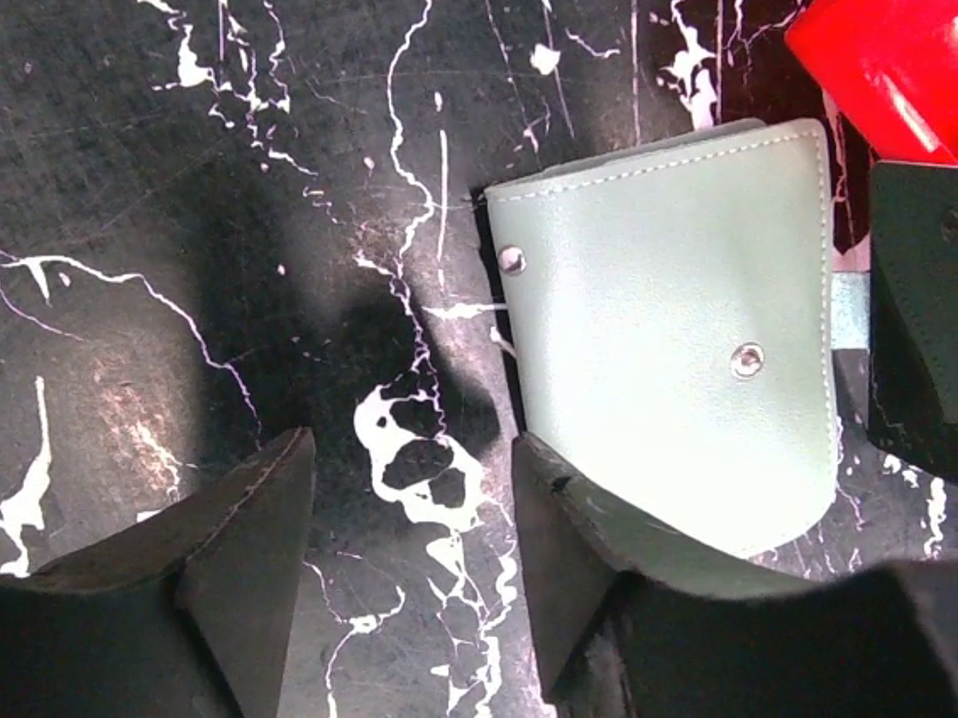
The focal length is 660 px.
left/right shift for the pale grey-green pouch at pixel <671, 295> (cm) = 5.9 to the right
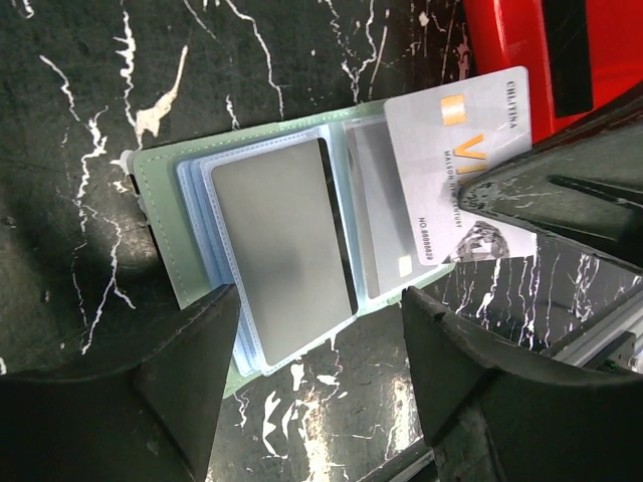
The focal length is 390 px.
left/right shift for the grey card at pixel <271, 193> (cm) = 1.9 to the left
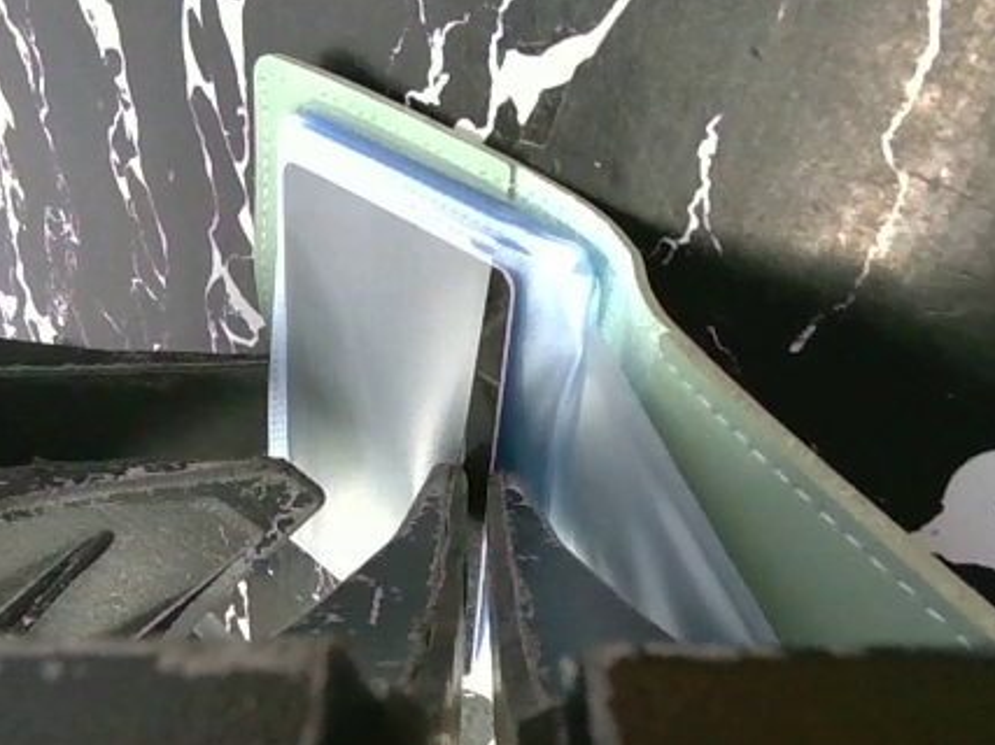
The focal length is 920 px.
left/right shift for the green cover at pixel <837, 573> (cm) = 4.4 to the right
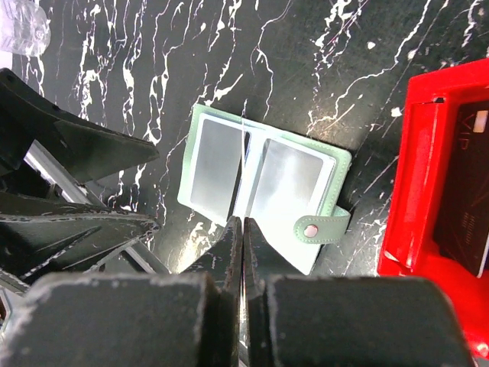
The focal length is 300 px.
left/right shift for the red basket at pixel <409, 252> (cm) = 9.2 to the right
